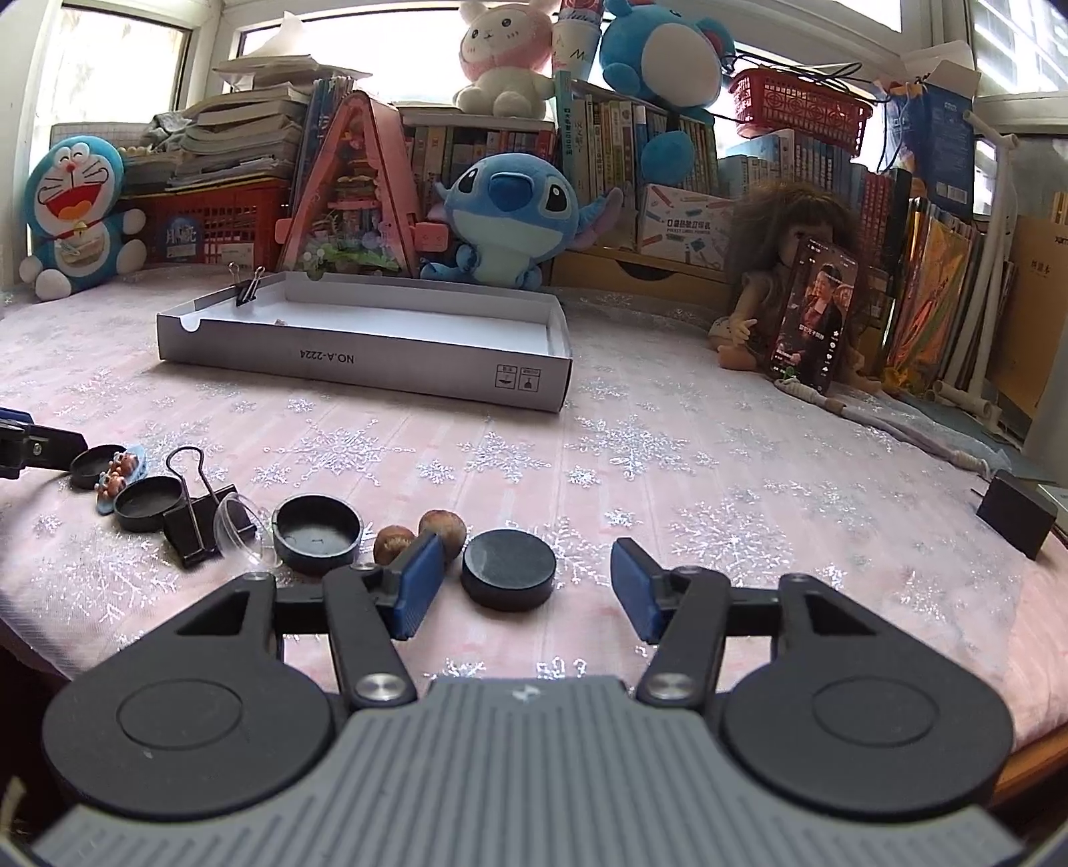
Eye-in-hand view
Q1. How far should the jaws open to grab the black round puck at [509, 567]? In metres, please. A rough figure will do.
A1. 0.03 m.

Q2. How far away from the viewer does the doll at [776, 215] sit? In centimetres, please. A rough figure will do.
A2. 47 cm.

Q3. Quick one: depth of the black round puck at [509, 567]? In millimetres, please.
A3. 167 mm.

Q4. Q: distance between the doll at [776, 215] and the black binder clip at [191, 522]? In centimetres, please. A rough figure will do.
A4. 58 cm.

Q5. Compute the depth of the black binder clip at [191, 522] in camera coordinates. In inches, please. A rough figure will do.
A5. 6 in.

